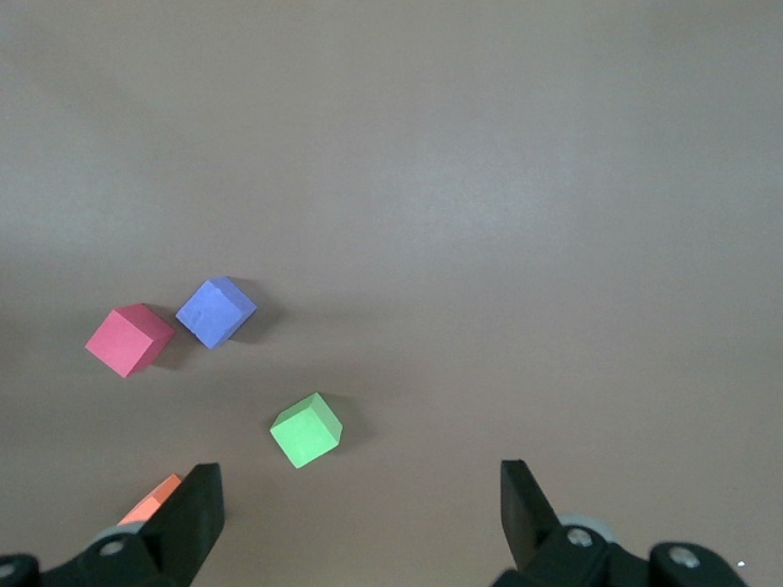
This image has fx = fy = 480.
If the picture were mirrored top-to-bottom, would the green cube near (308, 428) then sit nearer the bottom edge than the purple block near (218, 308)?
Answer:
No.
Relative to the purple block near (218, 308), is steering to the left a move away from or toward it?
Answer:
Toward.
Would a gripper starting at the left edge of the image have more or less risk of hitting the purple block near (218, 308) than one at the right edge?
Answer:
More.
